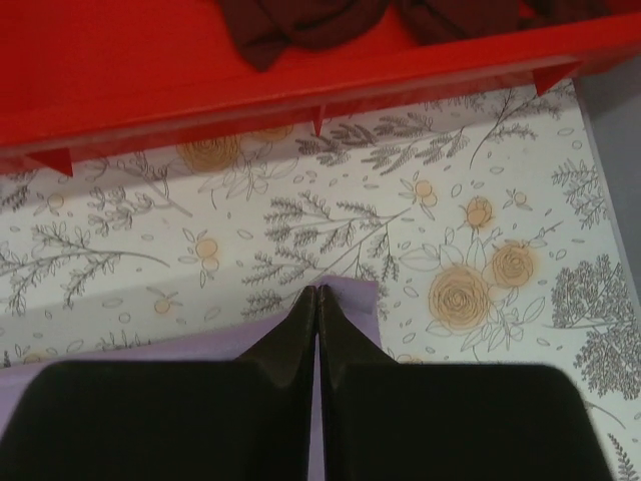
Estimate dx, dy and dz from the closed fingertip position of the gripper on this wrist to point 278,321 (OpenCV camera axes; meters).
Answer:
(-0.023, 0.026, 0.083)

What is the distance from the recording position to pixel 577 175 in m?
0.26

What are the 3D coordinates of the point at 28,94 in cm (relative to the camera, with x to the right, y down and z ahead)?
(-17.5, -9.0, 23.3)

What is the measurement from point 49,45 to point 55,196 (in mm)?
93

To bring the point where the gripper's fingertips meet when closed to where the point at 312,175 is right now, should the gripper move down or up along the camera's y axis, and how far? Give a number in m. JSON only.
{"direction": "up", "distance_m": 0.062}

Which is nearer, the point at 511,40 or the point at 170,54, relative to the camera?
the point at 511,40

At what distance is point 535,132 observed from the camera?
0.26 m

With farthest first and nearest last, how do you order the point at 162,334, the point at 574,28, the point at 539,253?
1. the point at 539,253
2. the point at 162,334
3. the point at 574,28

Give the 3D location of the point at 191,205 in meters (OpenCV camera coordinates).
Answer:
(-0.078, -0.024, 0.237)

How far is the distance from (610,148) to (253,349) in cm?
28.4

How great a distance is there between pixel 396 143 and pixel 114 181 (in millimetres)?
175

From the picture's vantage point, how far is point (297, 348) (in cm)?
8.7

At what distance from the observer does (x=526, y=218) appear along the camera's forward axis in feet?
0.82

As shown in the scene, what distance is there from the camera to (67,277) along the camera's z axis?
0.748 feet

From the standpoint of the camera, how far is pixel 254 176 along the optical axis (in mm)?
241

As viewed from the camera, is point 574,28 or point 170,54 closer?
point 574,28

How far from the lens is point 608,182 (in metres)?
0.26

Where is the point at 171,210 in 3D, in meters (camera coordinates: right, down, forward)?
(-0.090, -0.020, 0.236)

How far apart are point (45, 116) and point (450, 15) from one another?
0.715 ft

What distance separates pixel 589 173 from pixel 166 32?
28.7cm

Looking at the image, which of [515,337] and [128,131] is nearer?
[128,131]

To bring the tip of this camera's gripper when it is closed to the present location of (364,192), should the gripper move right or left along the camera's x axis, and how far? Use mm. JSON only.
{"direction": "right", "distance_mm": 28}

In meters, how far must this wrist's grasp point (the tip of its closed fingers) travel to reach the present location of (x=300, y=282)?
0.09

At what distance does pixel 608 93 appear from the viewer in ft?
0.86

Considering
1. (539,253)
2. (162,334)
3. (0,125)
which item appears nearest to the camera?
(0,125)

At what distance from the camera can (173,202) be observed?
236 mm

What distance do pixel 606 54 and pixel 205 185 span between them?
221 mm
